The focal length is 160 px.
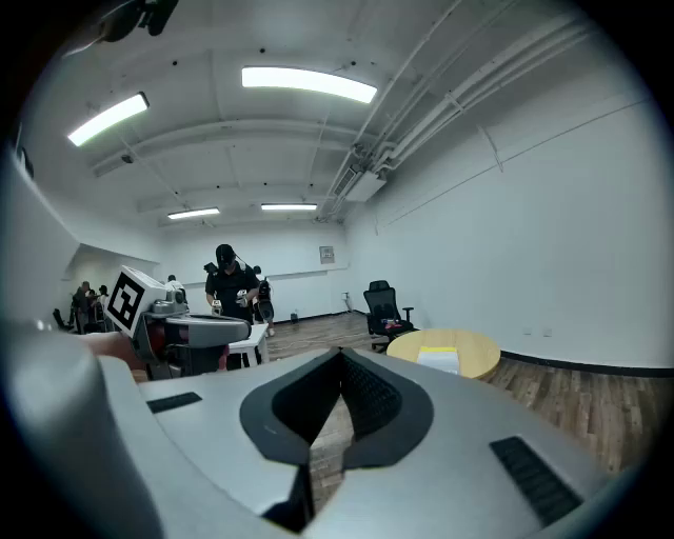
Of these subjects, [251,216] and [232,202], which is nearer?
[232,202]

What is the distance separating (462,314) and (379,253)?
7.029 feet

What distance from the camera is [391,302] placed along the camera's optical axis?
244.6cm

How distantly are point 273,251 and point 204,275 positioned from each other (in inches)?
85.48

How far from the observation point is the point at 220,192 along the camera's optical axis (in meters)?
2.90

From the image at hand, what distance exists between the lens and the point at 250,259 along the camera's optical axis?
168.05 inches

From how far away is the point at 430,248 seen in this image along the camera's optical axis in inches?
88.32

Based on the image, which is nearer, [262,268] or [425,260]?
[425,260]

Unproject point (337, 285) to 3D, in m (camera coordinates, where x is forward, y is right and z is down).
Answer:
(5.062, -0.084, 0.421)

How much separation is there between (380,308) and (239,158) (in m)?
3.63

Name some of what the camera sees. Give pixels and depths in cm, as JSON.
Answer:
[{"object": "book", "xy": [439, 358], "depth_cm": 60.2}]

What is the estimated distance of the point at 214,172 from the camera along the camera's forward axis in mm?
2338

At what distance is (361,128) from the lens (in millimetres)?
1667

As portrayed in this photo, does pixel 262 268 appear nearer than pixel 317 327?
No

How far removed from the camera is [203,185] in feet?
8.44

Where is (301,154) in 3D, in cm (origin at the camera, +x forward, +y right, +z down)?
(250.4, -71.2, -220.0)

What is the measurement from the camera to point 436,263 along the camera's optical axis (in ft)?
7.10

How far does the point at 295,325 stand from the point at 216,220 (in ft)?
12.34
